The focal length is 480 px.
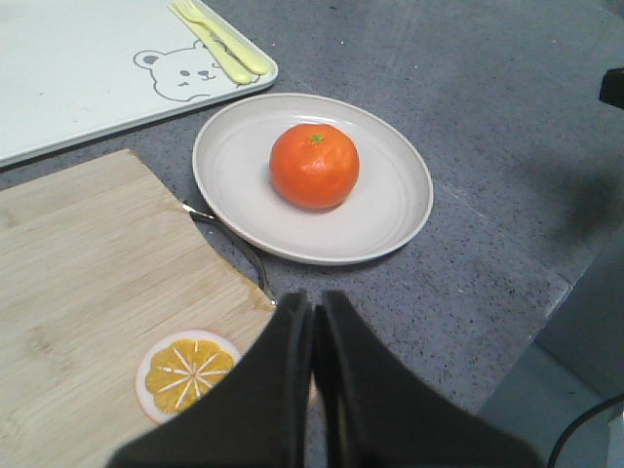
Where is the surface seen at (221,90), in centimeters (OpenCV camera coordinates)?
(-9.1, -12.2, 47.9)

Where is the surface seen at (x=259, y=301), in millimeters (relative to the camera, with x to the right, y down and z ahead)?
(-34, 57, 306)

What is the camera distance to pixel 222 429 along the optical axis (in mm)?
63

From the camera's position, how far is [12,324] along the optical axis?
267 mm

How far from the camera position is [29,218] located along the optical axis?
0.316 metres

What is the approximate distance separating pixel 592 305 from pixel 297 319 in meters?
1.289

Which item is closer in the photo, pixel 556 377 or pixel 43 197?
pixel 43 197

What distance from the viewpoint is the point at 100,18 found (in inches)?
20.67

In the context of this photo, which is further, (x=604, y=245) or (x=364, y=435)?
(x=604, y=245)

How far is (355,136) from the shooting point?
0.463 metres

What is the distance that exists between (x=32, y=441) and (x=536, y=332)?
324 millimetres

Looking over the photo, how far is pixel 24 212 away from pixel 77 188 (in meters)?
0.036

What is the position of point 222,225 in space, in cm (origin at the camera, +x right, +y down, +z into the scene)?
(-6.8, 1.0, 35.8)

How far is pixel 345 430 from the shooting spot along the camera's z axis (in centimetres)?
7.4

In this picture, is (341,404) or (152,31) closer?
(341,404)

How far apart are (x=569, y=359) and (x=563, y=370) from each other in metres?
0.062

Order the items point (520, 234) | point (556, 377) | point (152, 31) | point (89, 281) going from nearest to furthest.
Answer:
point (89, 281), point (520, 234), point (152, 31), point (556, 377)

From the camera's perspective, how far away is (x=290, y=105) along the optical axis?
0.457 metres

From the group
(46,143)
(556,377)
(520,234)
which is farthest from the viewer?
(556,377)

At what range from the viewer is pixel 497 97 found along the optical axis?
1.916ft

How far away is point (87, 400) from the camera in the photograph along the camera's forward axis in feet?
0.812

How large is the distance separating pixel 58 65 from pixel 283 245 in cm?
28.6

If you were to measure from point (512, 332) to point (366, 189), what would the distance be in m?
0.164
